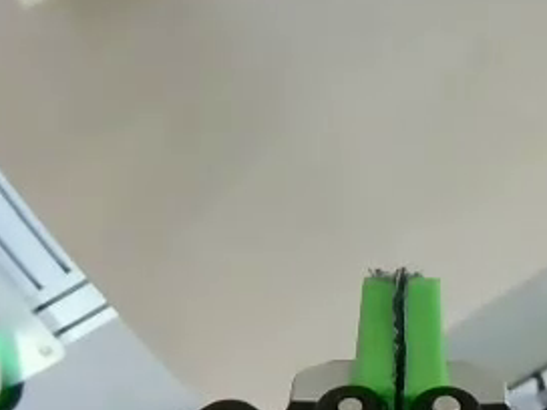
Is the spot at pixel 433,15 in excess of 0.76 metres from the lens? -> no
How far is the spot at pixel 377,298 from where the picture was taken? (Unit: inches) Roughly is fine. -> The spot at pixel 377,298 sits about 5 inches away.
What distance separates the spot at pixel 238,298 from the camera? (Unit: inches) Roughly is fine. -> About 18 inches.
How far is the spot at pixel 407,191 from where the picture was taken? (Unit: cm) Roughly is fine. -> The spot at pixel 407,191 sits about 45 centimetres away.
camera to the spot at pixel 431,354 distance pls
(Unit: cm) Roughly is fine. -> Roughly 12 centimetres from the viewpoint.
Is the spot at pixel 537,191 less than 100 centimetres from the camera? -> yes
